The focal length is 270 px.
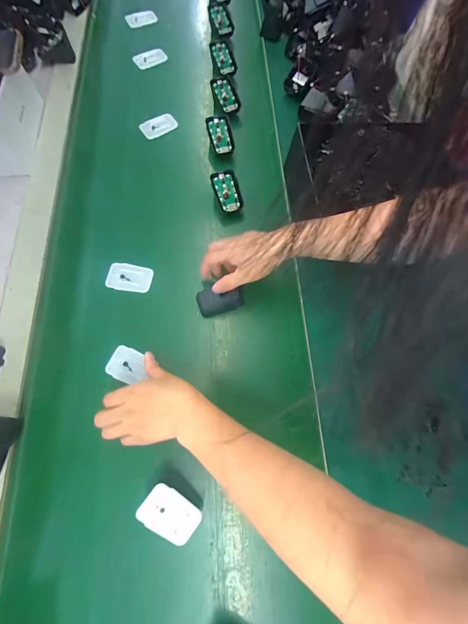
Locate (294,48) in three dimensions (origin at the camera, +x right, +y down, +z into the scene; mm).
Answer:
(132, -572, 590)

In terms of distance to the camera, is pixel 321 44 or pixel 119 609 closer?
pixel 119 609

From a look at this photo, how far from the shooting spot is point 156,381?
32.4 centimetres

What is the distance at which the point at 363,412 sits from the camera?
42.0cm

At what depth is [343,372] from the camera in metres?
0.46

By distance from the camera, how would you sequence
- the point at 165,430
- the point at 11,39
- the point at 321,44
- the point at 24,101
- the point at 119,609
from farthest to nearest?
the point at 321,44 > the point at 24,101 > the point at 11,39 > the point at 119,609 > the point at 165,430

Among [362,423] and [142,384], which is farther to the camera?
[362,423]

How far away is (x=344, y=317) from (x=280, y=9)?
2.267 feet

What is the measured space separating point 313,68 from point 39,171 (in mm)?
563

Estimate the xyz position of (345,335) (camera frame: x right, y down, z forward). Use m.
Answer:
(0.190, 0.040, 0.464)

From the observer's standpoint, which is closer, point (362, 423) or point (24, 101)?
point (362, 423)

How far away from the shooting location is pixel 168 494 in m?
0.31

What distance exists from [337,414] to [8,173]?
68.3 centimetres

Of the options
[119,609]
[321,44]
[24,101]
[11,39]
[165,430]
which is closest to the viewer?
[165,430]

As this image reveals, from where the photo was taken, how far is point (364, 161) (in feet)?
1.33

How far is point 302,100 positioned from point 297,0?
32.8 cm

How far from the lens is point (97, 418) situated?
1.038ft

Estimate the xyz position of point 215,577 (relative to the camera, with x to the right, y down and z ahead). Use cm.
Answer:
(-2.2, 31.1, 31.9)

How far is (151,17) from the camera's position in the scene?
62.7 centimetres

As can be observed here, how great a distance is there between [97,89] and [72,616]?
1.01m

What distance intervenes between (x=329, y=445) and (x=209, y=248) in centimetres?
34.4

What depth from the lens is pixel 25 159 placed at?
476 millimetres

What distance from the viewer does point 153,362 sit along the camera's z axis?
1.188ft
